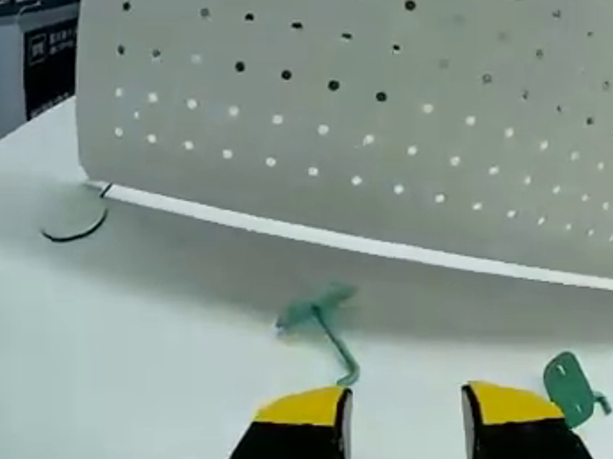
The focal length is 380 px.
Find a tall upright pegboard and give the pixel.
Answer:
(430,43)

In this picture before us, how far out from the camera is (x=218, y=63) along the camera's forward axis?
7.30 inches

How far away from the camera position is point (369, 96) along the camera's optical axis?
187 millimetres

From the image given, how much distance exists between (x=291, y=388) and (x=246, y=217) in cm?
12.0

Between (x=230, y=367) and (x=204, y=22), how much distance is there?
0.169 metres

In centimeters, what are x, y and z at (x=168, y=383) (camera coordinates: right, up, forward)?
(-6.3, -6.5, 14.6)

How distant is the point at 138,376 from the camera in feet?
0.475

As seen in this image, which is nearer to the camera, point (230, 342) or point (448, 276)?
point (230, 342)

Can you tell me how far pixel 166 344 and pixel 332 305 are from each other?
0.088 m

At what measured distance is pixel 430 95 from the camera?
182 millimetres

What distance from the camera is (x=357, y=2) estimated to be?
160 mm

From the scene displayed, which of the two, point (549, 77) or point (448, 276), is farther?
point (448, 276)

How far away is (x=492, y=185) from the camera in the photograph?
20.7 cm

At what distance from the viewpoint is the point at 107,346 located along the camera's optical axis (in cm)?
15.3

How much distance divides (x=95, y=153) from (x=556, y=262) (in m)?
0.343

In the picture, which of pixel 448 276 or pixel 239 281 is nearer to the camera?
pixel 239 281

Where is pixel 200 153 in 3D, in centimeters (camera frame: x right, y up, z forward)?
(-6.5, 4.4, 21.8)

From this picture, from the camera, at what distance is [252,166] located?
219 millimetres
